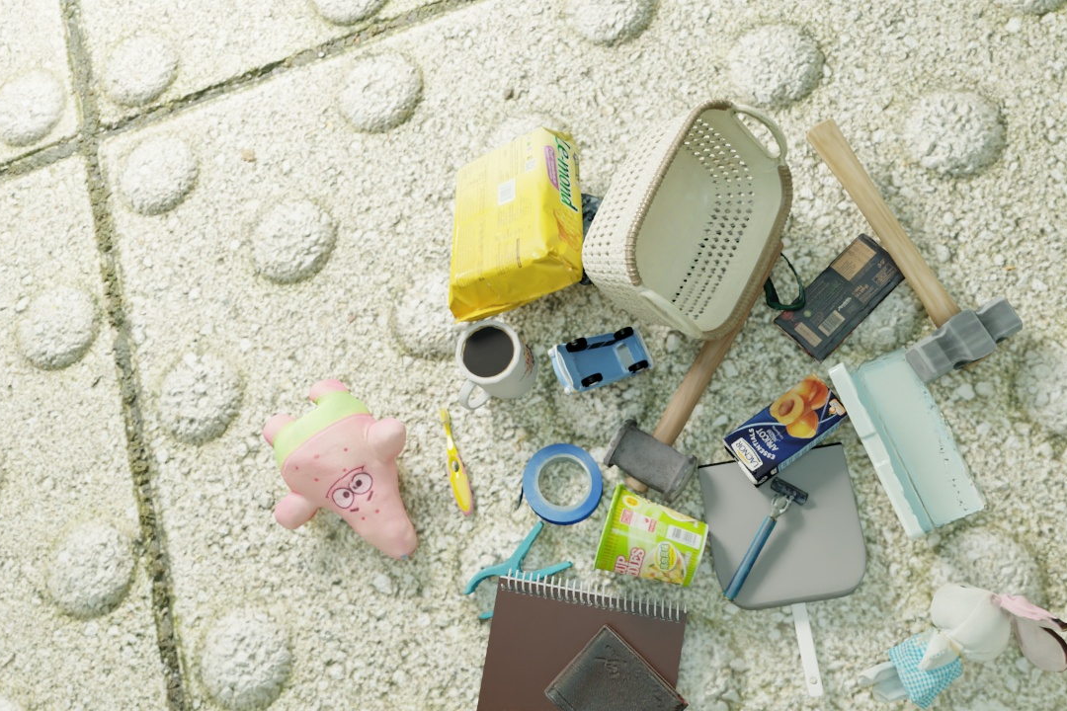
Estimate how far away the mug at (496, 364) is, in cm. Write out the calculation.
Edges: (480, 321), (479, 407)
True span ≈ 10.1 cm
Span in the image = √((480 − 479)² + (407 − 321)²) = 86 px
Focal length ≈ 910 px
Distance = focal length × true span / span in the image = 910 × 10.1 / 86 = 106.9 cm
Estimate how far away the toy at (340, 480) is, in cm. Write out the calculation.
Edges: (270, 418), (411, 554)
True span ≈ 22.9 cm
Span in the image = √((411 − 270)² + (554 − 418)²) = 196 px
Distance = focal length × true span / span in the image = 910 × 22.9 / 196 = 106.3 cm
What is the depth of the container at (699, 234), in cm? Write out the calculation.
Edges: (751, 108), (644, 320)
True span ≈ 26.0 cm
Span in the image = √((751 − 644)² + (320 − 108)²) = 237 px
Distance = focal length × true span / span in the image = 910 × 26.0 / 237 = 99.8 cm
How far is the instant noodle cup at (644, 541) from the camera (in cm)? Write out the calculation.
Edges: (604, 524), (703, 553)
True span ≈ 11.1 cm
Span in the image = √((703 − 604)² + (553 − 524)²) = 103 px
Distance = focal length × true span / span in the image = 910 × 11.1 / 103 = 98.1 cm
